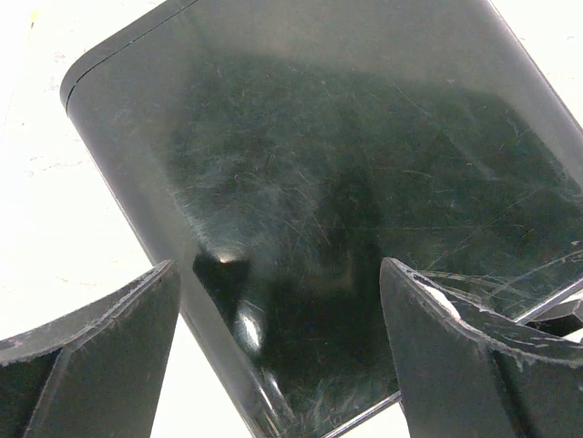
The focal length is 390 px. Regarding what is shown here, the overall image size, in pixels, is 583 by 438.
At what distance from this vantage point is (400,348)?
12.3 centimetres

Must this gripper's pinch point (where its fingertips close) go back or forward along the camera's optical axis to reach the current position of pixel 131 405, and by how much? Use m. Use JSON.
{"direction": "back", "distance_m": 0.050}

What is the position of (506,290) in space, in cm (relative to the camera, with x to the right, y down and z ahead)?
(8.1, 2.7, 15.0)

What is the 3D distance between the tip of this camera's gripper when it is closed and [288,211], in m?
0.023

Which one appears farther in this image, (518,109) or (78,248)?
(78,248)

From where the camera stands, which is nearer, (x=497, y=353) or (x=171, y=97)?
(x=497, y=353)

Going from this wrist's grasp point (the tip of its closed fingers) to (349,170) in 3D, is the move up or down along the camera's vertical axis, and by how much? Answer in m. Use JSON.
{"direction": "up", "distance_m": 0.038}

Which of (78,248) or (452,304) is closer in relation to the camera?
(452,304)

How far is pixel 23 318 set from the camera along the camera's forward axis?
0.346 metres

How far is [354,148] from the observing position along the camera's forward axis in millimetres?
155

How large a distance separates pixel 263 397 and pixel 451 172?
0.375ft

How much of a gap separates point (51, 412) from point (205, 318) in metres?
0.098

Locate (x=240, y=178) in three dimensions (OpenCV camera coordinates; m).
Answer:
(-0.020, -0.016, 0.158)

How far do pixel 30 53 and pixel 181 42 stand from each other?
0.991 feet

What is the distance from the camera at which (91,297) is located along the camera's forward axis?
345 millimetres

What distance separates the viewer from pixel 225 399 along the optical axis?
1.091ft

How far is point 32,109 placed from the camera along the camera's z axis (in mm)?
362

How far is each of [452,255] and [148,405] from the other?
117 mm

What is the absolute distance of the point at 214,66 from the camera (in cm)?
16.0

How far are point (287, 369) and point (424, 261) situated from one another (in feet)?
0.221

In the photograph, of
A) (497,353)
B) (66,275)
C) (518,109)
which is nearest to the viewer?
(497,353)

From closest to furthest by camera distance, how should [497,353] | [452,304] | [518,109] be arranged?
1. [497,353]
2. [452,304]
3. [518,109]

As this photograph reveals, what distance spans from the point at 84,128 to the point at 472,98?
162 mm

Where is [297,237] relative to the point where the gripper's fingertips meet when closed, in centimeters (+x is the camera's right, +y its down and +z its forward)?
(0.7, -1.2, 0.6)

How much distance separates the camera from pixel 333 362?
0.152 m

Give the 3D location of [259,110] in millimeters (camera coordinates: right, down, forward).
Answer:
(-13, -43, 158)

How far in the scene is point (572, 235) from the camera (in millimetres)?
149
